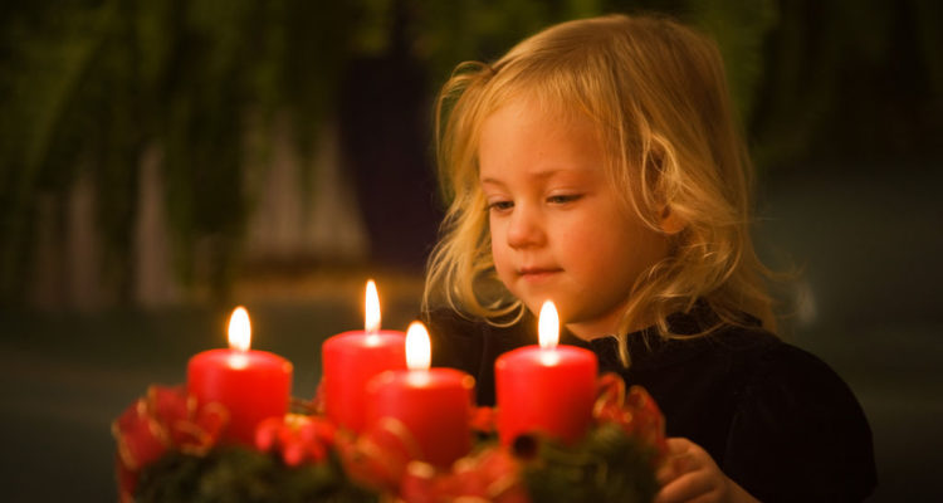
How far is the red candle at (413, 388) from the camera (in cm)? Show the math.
Endpoints: (369, 381), (468, 451)
Physical size ~ 7.3 cm
Size in the image = sqrt((468 - 369)**2 + (451 - 381)**2) = 121 px
Focal length ~ 2470 px
Depth = focal length * physical size / size in the image = 2470 * 7.3 / 121 = 149.0 cm
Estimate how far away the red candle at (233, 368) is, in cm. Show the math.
Endpoints: (188, 362), (253, 441)
Physical size ~ 6.3 cm
Size in the image = sqrt((253 - 188)**2 + (441 - 362)**2) = 102 px
Depth = focal length * physical size / size in the image = 2470 * 6.3 / 102 = 152.6 cm
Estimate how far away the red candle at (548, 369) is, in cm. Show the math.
Endpoints: (547, 300), (548, 437)
Physical size ~ 8.4 cm
Size in the image = sqrt((548 - 547)**2 + (437 - 300)**2) = 137 px
Depth = focal length * physical size / size in the image = 2470 * 8.4 / 137 = 151.4 cm
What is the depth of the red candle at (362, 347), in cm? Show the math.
Endpoints: (373, 280), (355, 432)
Physical size ~ 9.7 cm
Size in the image = sqrt((373 - 355)**2 + (432 - 280)**2) = 153 px
Depth = focal length * physical size / size in the image = 2470 * 9.7 / 153 = 156.6 cm
